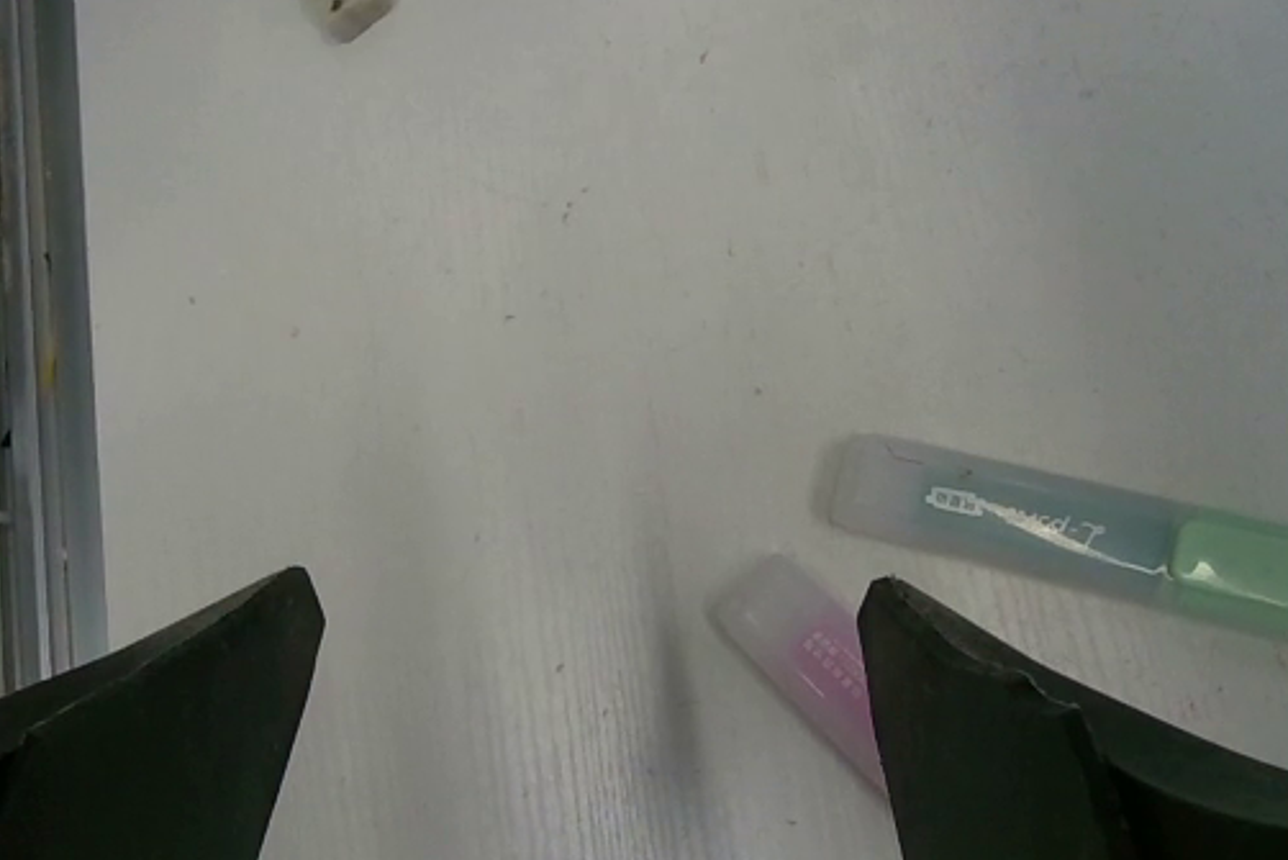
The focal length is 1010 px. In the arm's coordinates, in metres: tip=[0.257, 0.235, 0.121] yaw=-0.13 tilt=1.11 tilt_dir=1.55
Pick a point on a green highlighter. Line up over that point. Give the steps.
Green highlighter: pixel (1117, 540)
Going straight down, the gripper lands at: (691, 642)
Error right in the image ~ 0.096 m
Error up in the image ~ 0.021 m
Image right, in the arm's axes = (cos(yaw), sin(yaw)) = (cos(-0.13), sin(-0.13)) = (0.992, -0.130)
Image up, in the arm's axes = (-sin(yaw), cos(yaw)) = (0.130, 0.992)
Move = error right * image right + error up * image up = 0.096 * (0.992, -0.130) + 0.021 * (0.130, 0.992) = (0.098, 0.008) m
Goal = tip + move = (0.257, 0.235) + (0.098, 0.008) = (0.355, 0.243) m
Distance to move = sqrt(0.098**2 + 0.008**2) = 0.098 m
Lined up before the move (within 0.02 m)? 0.098 >= 0.02, so no
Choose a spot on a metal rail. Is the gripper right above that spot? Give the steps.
Metal rail: pixel (26, 245)
Going straight down, the gripper lands at: (691, 642)
Error right in the image ~ -0.225 m
Error up in the image ~ 0.133 m
Image right, in the arm's axes = (cos(yaw), sin(yaw)) = (cos(-0.13), sin(-0.13)) = (0.992, -0.130)
Image up, in the arm's axes = (-sin(yaw), cos(yaw)) = (0.130, 0.992)
Move = error right * image right + error up * image up = -0.225 * (0.992, -0.130) + 0.133 * (0.130, 0.992) = (-0.206, 0.161) m
Goal = tip + move = (0.257, 0.235) + (-0.206, 0.161) = (0.051, 0.396) m
Distance to move = sqrt((-0.206)**2 + 0.161**2) = 0.261 m
Lined up (within 0.02 m)? 0.261 >= 0.02, so no
